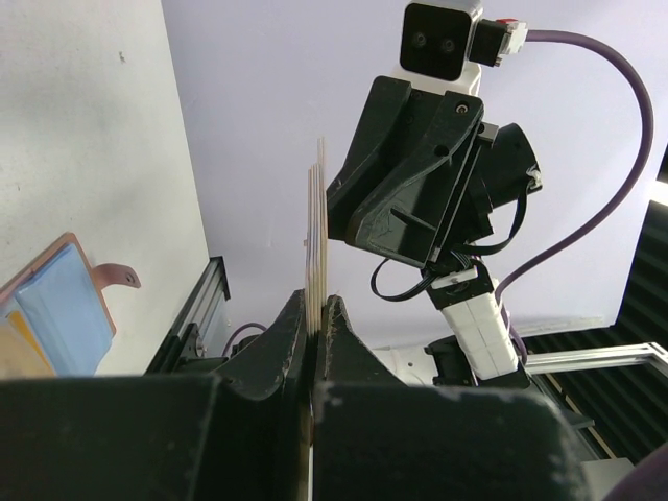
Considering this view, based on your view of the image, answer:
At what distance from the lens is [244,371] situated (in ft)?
0.256

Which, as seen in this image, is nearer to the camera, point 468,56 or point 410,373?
point 468,56

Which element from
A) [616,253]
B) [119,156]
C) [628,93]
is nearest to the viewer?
[119,156]

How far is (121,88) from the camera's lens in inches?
17.05

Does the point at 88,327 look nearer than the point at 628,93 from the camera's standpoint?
Yes

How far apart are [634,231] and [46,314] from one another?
3.495 feet

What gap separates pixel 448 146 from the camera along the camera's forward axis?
0.696 ft

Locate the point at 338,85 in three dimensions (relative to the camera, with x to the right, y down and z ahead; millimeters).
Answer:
(11, -283, 680)

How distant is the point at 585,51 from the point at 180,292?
779 millimetres

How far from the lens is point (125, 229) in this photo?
1.384 feet

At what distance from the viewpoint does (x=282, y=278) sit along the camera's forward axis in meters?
0.832

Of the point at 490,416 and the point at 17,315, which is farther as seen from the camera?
the point at 17,315

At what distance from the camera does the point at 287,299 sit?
856mm

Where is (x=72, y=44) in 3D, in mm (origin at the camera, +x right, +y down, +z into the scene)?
(-222, -181, 348)

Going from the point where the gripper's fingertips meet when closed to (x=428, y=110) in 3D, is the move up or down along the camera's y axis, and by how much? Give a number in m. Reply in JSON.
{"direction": "up", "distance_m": 0.102}

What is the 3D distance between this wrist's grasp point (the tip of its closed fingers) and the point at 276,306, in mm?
727

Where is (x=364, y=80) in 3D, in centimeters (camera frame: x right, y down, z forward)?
(5.5, -29.0, 68.2)

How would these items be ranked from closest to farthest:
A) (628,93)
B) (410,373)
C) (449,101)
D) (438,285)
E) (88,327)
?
1. (449,101)
2. (88,327)
3. (438,285)
4. (410,373)
5. (628,93)

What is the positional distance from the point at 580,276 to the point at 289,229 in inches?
26.58

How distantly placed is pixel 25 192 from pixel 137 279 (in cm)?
10.3

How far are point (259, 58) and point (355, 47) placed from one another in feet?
0.509

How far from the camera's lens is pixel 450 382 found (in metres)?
0.532

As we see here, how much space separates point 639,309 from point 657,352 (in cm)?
167.1

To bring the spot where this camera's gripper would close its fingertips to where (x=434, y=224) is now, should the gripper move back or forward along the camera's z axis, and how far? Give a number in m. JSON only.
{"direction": "forward", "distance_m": 0.082}

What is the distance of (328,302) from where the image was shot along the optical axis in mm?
131

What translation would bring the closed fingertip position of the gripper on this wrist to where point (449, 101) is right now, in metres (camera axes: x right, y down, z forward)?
(0.070, -0.102, 0.076)

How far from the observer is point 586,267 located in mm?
924
